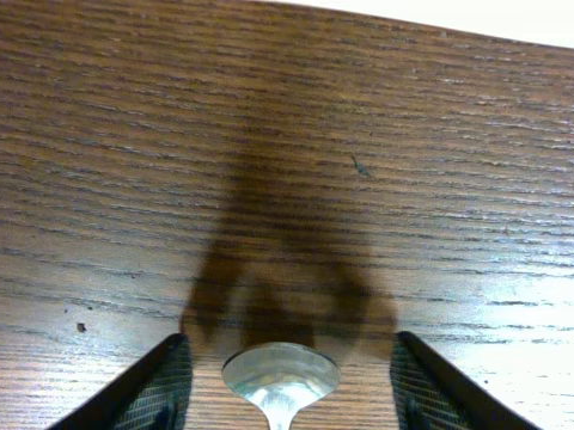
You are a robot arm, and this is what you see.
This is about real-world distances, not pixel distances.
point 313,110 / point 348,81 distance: 0.9 centimetres.
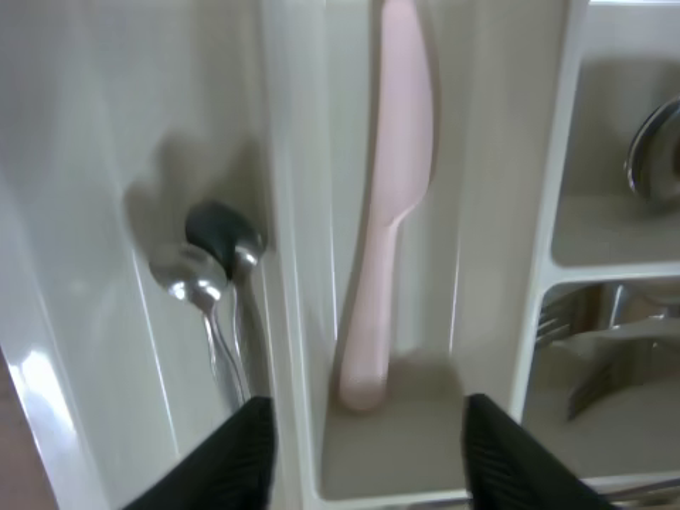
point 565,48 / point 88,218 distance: 17.4 centimetres.
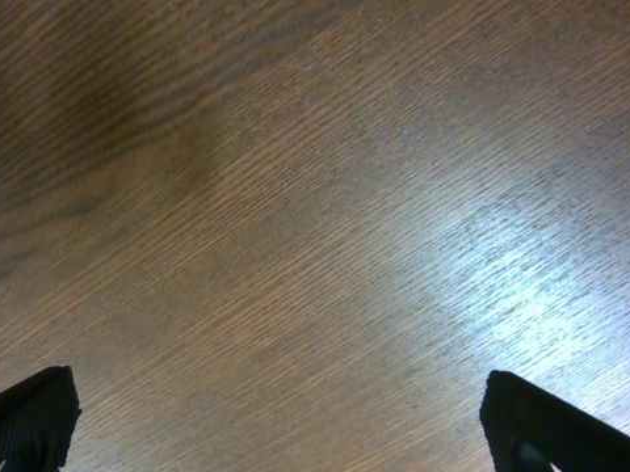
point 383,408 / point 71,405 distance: 16.3 centimetres.
